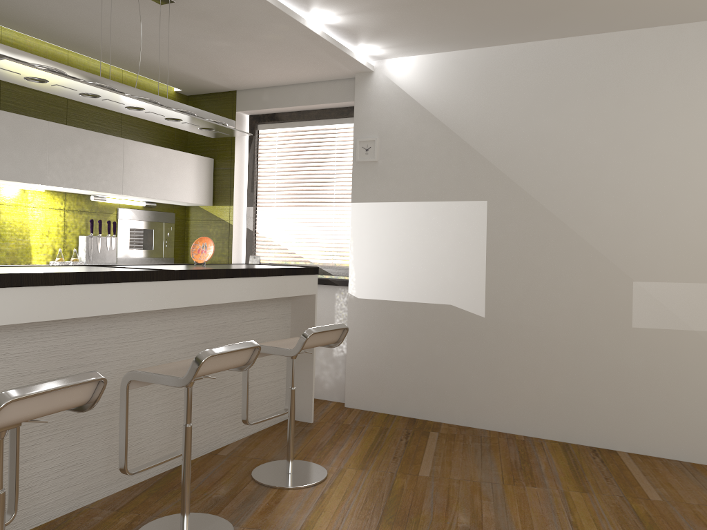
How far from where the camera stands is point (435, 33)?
13.6ft

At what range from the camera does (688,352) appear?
151 inches

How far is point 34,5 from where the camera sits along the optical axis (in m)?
3.66

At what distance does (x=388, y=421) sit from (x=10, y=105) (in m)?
3.47

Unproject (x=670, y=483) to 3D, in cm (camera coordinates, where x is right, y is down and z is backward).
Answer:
(180, 124, -347)

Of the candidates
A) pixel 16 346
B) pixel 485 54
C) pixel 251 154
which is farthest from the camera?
pixel 251 154

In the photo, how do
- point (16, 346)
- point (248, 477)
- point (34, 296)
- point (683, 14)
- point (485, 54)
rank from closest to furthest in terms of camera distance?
point (34, 296), point (16, 346), point (248, 477), point (683, 14), point (485, 54)

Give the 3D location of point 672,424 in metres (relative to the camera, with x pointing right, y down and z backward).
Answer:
(2.02, 1.01, -3.89)

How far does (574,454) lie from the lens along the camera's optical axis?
3927mm

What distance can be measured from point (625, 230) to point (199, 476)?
3037mm

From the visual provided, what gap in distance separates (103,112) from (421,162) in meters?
2.57

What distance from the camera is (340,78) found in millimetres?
5005

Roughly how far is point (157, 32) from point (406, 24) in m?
1.65

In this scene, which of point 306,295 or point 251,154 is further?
point 251,154

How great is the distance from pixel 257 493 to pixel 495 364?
6.58 ft

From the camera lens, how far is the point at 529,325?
4276mm

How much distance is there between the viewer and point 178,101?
5.65m

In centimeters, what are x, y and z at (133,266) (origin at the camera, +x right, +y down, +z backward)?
(-129, 1, -360)

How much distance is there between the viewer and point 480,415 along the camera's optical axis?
14.6 feet

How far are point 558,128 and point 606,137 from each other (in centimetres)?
32

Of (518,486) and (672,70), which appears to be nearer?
(518,486)

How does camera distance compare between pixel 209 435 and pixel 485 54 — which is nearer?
pixel 209 435

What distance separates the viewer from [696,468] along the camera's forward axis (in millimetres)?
3740
